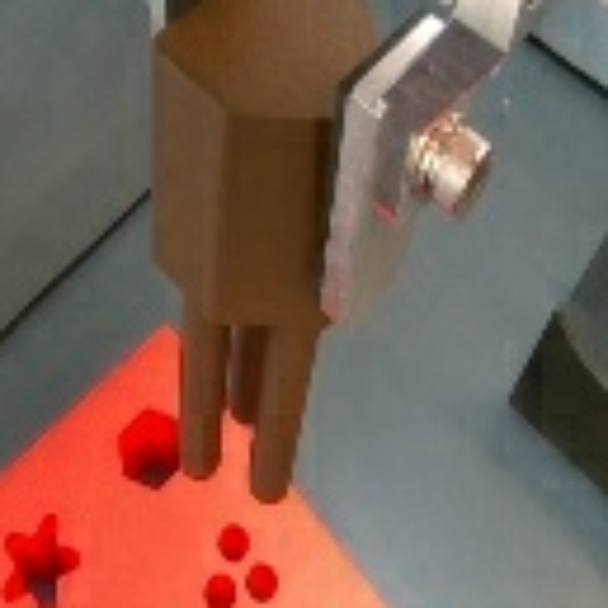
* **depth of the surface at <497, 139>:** 572 mm
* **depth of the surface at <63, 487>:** 357 mm
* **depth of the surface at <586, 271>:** 489 mm
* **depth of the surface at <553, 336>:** 422 mm
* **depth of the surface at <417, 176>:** 114 mm
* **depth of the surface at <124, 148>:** 491 mm
